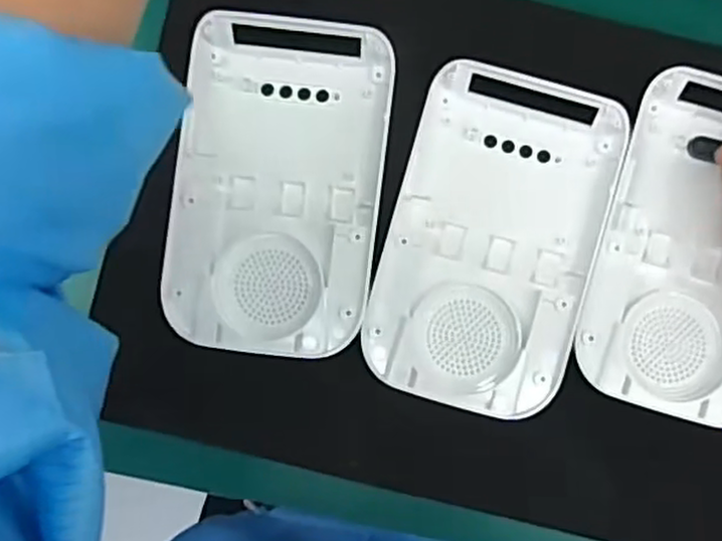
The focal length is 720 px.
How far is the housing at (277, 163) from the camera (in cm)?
34.0
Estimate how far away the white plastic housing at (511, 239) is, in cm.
34.2
